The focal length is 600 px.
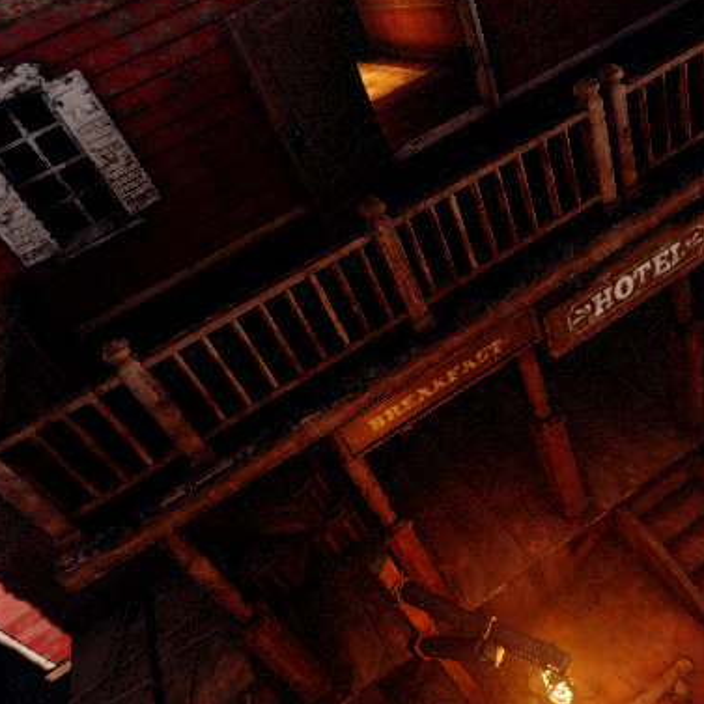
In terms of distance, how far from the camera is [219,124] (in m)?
6.41

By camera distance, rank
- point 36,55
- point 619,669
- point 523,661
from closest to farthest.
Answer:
point 36,55 → point 619,669 → point 523,661

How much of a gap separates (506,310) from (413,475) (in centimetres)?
458

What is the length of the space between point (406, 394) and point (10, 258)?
4.35 metres

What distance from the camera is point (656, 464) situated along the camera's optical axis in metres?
7.20

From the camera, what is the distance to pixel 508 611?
23.8ft

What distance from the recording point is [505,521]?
296 inches

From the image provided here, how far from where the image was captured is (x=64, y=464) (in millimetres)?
4114

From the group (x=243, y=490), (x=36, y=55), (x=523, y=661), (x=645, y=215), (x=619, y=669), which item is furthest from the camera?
(x=243, y=490)

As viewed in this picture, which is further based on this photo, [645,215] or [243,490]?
[243,490]

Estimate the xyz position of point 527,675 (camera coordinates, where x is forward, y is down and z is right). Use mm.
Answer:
(6981, 3786, 2104)

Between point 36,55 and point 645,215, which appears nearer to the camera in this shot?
point 645,215

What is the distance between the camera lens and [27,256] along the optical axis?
6336mm

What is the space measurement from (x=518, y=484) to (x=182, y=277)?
4979mm

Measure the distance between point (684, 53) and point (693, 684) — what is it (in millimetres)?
6311

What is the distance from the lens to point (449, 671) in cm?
597

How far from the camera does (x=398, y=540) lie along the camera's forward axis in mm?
6154

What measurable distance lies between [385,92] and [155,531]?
8007mm

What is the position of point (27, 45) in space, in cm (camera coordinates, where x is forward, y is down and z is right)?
(558, -276, -287)

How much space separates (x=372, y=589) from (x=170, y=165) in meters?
5.53

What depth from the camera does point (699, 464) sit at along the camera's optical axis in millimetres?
7045

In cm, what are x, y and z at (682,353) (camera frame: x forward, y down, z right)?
(661, 2, 388)

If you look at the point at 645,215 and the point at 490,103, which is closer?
the point at 645,215
